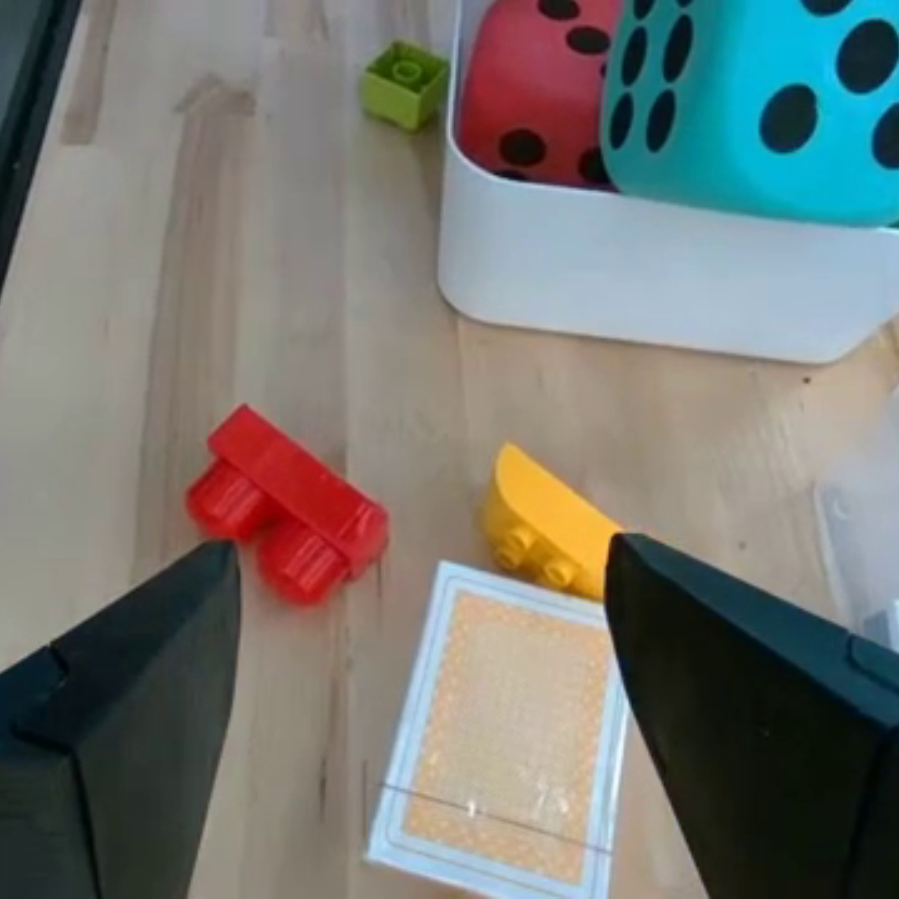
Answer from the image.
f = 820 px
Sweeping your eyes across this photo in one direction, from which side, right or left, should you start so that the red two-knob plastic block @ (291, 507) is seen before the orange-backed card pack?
Left.
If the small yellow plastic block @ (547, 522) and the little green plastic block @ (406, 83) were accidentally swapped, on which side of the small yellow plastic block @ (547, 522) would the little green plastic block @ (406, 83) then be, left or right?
Right.
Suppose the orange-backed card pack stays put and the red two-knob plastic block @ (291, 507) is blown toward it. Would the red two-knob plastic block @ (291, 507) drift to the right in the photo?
Yes.
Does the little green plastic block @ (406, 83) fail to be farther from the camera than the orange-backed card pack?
No.
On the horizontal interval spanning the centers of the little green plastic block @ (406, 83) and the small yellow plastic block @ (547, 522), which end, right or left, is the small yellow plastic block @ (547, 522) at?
Right.
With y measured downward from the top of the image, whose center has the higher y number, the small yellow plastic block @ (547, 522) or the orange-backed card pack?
The orange-backed card pack.
